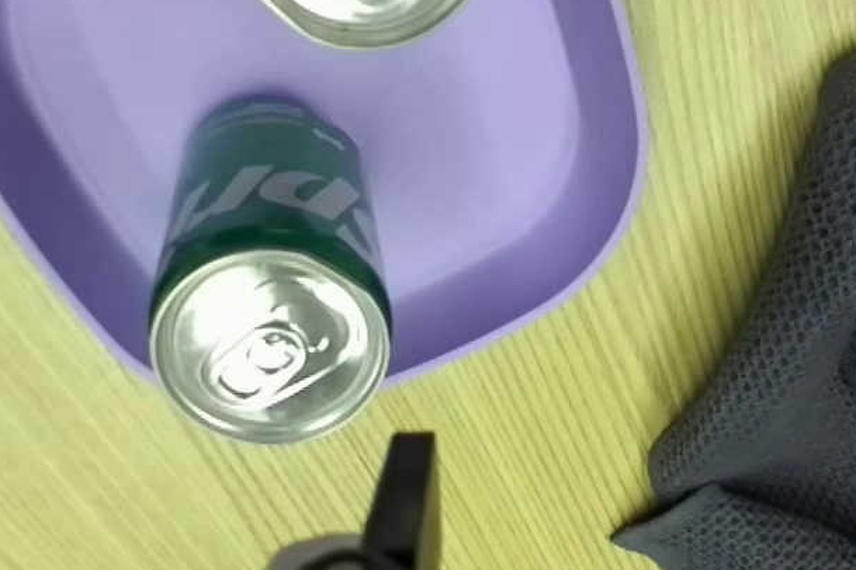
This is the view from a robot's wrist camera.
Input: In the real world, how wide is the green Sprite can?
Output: 5.1 centimetres
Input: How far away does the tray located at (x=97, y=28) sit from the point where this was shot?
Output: 30.0 centimetres
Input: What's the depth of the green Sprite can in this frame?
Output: 23.4 centimetres
